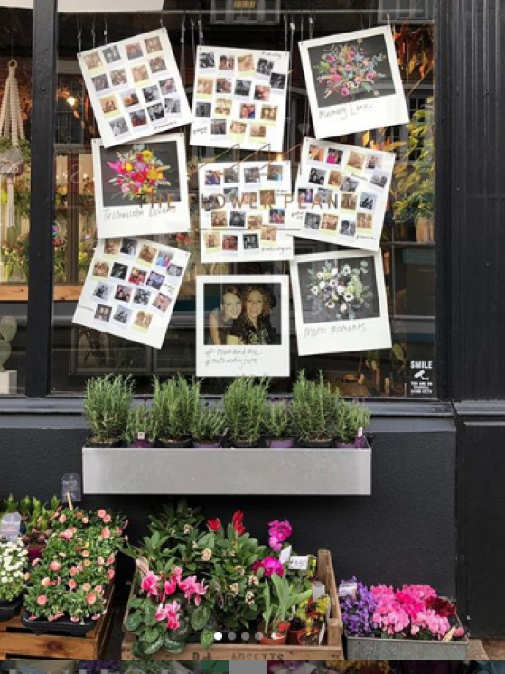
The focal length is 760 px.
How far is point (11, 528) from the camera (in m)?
3.963
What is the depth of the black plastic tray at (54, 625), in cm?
352.3
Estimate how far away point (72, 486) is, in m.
4.340
